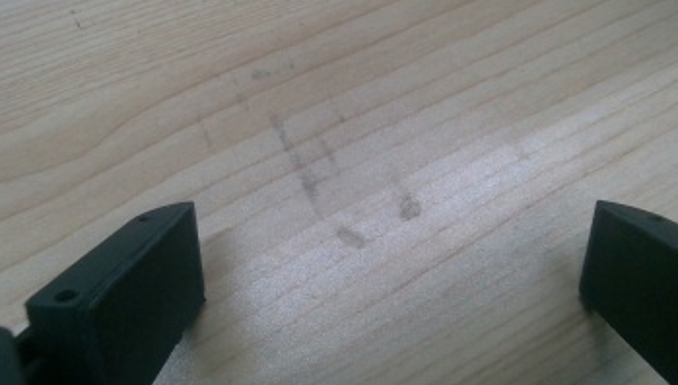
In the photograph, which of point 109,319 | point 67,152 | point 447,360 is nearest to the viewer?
point 109,319

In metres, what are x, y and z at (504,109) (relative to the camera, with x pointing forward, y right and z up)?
(0.119, 0.047, 0.024)

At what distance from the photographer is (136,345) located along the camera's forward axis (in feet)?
0.23

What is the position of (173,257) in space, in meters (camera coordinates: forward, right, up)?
(0.079, -0.031, -0.012)

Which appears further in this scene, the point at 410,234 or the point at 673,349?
the point at 410,234

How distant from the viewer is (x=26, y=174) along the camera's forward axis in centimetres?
11.5

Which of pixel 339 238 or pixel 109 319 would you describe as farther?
pixel 339 238

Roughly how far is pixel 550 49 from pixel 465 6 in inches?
1.16

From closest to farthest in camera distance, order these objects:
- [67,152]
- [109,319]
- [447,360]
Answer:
[109,319] < [447,360] < [67,152]

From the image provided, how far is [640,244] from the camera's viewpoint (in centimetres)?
6.7

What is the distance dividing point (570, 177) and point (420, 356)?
6.2 cm

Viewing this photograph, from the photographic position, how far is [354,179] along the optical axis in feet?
0.37

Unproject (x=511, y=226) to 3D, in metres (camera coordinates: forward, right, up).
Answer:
(0.107, 0.045, -0.009)

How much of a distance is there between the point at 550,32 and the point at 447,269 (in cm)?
8.3

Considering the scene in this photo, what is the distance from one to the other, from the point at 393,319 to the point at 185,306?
0.05m

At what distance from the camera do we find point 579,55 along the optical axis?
12.6 centimetres

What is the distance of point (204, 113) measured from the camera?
0.12 meters

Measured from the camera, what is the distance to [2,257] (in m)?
0.11

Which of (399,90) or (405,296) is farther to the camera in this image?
(399,90)

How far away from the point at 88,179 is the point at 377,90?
83 millimetres

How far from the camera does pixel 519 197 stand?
110mm

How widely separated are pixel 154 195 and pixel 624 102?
0.13 m

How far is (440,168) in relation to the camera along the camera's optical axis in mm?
113
